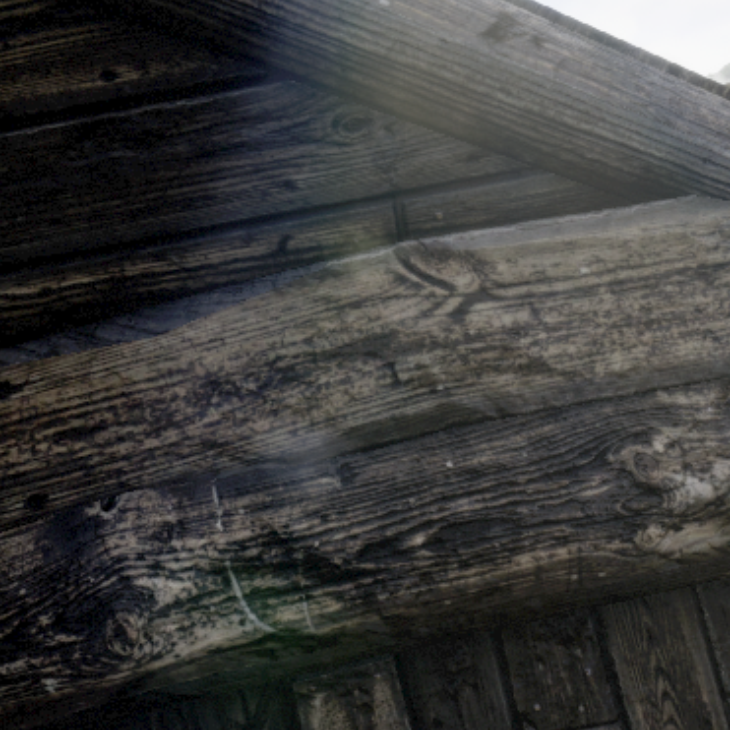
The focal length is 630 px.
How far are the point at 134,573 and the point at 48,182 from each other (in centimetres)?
86

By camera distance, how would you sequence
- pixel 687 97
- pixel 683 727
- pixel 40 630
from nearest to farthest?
pixel 40 630
pixel 687 97
pixel 683 727

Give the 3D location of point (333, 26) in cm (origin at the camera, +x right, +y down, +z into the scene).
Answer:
(-6, -69, 124)

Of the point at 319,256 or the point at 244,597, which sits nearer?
the point at 244,597

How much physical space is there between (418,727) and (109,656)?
72 cm

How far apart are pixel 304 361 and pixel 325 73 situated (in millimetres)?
611

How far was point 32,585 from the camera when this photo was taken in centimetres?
129

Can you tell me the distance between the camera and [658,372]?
1.44 metres

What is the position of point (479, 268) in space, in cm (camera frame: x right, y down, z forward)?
(25, -22, 141)

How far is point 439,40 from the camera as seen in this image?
1278 mm

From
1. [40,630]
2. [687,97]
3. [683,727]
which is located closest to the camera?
[40,630]

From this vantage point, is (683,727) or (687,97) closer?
(687,97)

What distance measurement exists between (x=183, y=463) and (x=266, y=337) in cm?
33

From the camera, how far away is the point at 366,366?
4.53 ft

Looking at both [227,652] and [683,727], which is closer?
[227,652]

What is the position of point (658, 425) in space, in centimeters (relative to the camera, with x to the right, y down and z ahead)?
(63, 13, 140)

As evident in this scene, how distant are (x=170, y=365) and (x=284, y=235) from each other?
1.27 feet

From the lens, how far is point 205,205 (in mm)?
1385

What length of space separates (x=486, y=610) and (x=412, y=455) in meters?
0.36

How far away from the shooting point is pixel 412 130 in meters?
1.39

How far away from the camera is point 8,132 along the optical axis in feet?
4.27

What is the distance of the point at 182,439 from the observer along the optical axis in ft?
4.43

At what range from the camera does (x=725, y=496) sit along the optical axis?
137 cm
